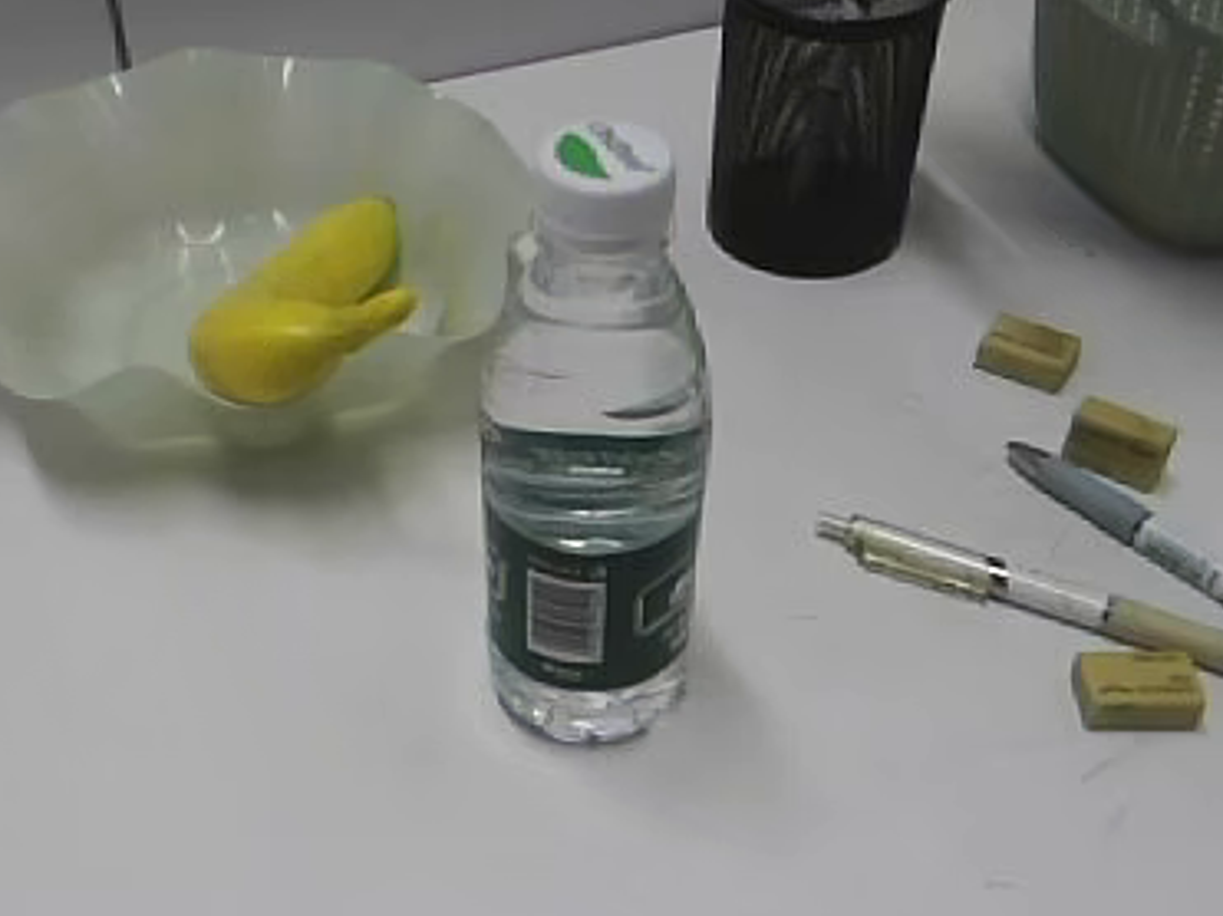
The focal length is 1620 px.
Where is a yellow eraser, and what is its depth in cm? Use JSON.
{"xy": [1122, 690], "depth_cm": 46.7}
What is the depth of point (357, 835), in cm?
44.3
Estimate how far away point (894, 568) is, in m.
0.52
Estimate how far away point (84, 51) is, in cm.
66.1
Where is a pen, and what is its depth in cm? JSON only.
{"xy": [894, 551], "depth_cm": 51.3}
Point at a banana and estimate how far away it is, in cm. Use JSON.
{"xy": [265, 350], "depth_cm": 47.5}
